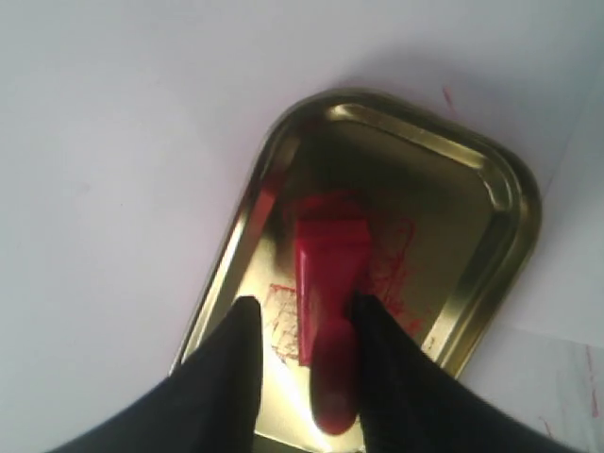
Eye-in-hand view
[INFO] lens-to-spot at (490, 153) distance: 14 centimetres
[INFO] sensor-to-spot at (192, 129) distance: 14 centimetres
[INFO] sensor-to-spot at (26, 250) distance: 15 centimetres
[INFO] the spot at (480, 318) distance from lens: 15 centimetres
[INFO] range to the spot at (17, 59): 13 centimetres
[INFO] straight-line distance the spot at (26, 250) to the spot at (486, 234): 14 centimetres
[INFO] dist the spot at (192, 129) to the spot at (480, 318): 11 centimetres
